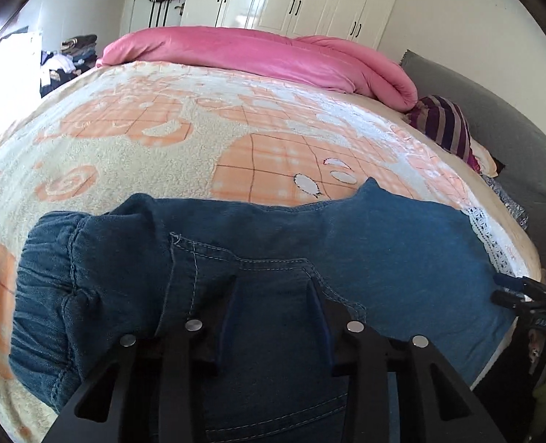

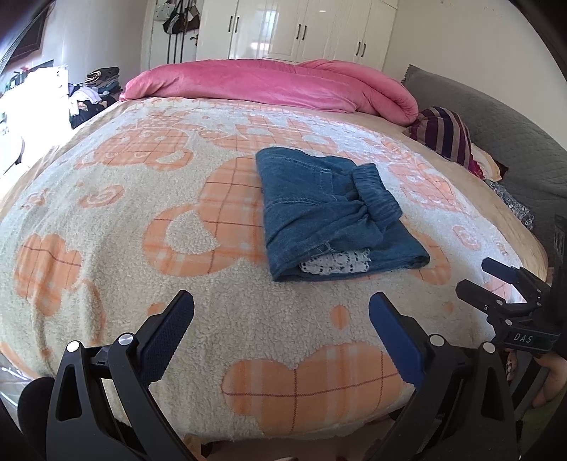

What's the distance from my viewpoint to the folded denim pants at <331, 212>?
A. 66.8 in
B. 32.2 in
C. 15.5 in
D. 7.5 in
D. 7.5 in
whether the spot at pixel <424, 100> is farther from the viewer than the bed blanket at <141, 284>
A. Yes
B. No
A. Yes
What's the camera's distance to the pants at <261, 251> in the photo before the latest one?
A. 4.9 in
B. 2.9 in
A. 4.9 in
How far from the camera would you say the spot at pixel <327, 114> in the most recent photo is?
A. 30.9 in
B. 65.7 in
A. 30.9 in
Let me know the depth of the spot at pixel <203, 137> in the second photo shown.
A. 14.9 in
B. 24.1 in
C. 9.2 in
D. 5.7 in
A. 14.9 in
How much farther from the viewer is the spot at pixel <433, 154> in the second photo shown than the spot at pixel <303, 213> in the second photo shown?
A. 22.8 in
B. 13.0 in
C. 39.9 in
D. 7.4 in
A. 22.8 in
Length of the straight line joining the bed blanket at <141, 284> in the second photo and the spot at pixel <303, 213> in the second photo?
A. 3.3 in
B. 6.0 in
B. 6.0 in
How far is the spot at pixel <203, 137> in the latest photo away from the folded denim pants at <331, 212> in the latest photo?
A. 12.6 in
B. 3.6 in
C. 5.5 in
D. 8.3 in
A. 12.6 in
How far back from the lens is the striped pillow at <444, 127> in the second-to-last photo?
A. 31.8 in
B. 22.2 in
A. 31.8 in
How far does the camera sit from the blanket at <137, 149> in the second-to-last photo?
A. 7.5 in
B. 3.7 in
A. 7.5 in
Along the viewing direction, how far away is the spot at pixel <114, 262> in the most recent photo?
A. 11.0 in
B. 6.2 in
B. 6.2 in
